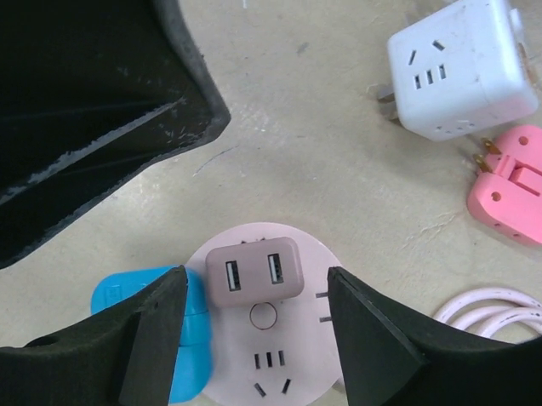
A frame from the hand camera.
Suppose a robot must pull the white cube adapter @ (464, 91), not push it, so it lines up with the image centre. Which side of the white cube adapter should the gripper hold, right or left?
left

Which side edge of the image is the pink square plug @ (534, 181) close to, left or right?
right

